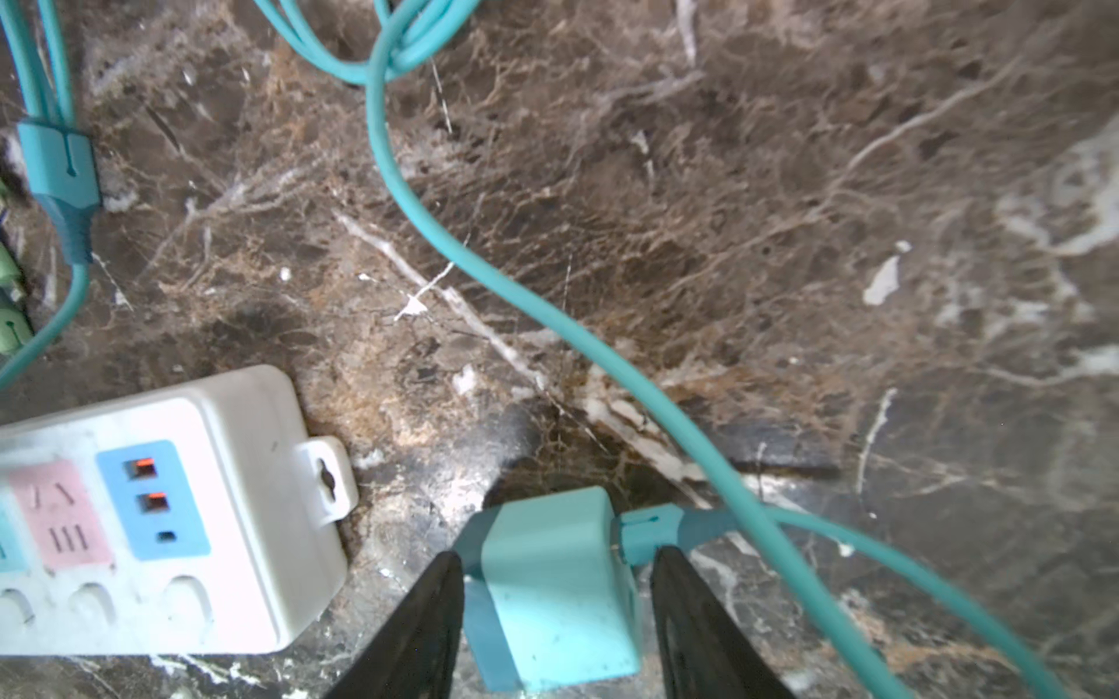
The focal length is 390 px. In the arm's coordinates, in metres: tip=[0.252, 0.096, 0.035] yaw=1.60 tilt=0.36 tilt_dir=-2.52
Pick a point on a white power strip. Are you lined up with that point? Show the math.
White power strip: pixel (172, 496)
Going straight down, the gripper lands at: (560, 570)
Gap right in the picture ≈ -0.112 m
Gap up in the picture ≈ 0.006 m
Picture right, in the arm's axes = (cos(yaw), sin(yaw)) = (cos(1.60), sin(1.60)) = (-0.029, 1.000)
Picture up, in the arm's axes = (-sin(yaw), cos(yaw)) = (-1.000, -0.029)
Move = gap right × picture right + gap up × picture up = -0.112 × (-0.029, 1.000) + 0.006 × (-1.000, -0.029) = (-0.003, -0.112) m
Goal = tip + move = (0.252, 0.096) + (-0.003, -0.112) = (0.249, -0.016) m
Length of the move = √((-0.003)² + (-0.112)²) = 0.112 m
Lined up (within 0.02 m)? 0.112 ≥ 0.02, so no
